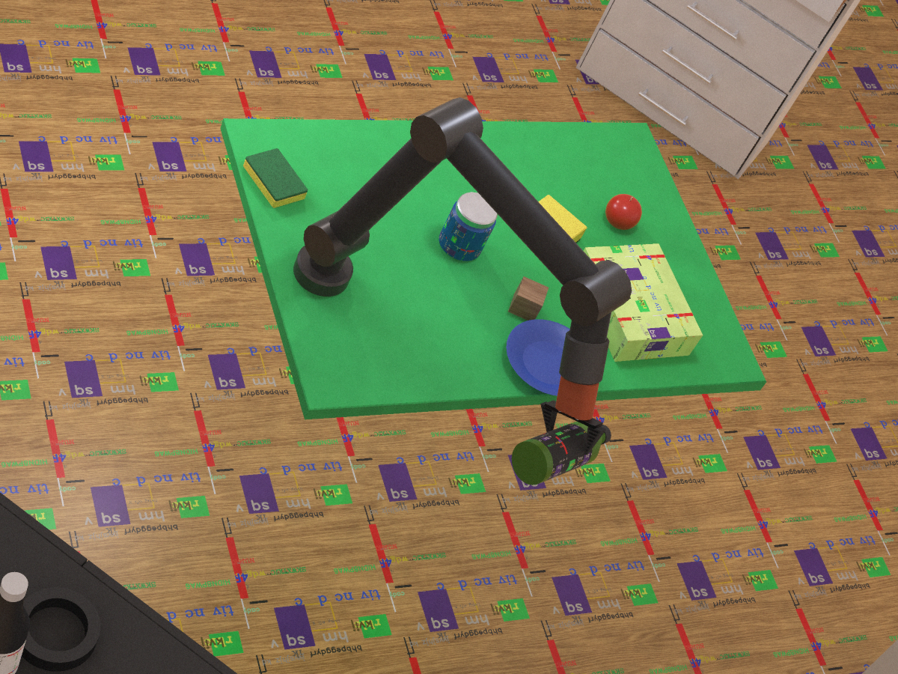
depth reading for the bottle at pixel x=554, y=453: 9 feet
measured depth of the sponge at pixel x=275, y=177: 10 feet
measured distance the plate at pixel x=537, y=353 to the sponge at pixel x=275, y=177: 2 feet
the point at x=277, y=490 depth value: 12 feet
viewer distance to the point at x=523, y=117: 16 feet
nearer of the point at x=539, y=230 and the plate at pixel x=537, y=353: the point at x=539, y=230
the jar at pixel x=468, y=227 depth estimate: 10 feet
